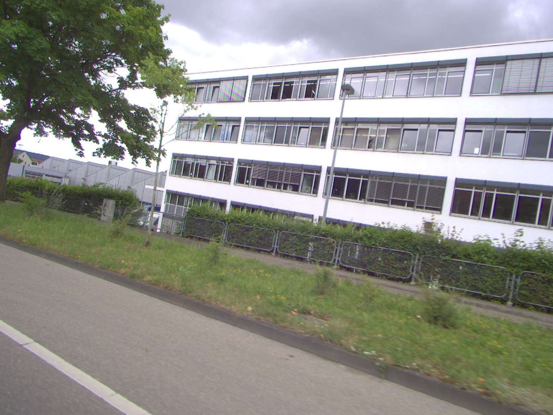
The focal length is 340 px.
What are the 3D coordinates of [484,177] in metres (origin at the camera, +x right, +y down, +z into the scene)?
(12.61, -1.76, 20.19)

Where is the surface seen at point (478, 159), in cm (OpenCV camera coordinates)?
(1240, -281, 2050)

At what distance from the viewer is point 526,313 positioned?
25.4 ft

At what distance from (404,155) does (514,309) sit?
16209mm

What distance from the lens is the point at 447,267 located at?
962 centimetres

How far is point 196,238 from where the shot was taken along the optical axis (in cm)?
1519

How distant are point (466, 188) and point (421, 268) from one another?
15.4 m

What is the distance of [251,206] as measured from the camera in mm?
29572

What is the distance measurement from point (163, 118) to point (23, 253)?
4.33m

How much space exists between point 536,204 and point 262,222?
69.1 feet

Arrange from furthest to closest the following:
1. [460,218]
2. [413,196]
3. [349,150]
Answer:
[413,196]
[349,150]
[460,218]

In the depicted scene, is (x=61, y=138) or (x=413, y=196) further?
(x=413, y=196)

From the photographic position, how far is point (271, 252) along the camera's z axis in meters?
12.9

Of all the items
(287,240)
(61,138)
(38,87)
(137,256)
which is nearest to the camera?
(137,256)

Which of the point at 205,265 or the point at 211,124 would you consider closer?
the point at 205,265

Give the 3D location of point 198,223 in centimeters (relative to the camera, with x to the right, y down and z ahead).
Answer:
(-347, 71, 1541)

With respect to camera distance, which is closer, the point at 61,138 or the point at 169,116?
the point at 169,116

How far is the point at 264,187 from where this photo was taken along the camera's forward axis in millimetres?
29150

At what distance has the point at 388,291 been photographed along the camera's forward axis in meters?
8.00

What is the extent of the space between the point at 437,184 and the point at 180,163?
2590 cm

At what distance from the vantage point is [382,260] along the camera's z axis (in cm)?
1058

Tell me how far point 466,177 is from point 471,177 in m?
0.29

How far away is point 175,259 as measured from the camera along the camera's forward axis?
7502 millimetres
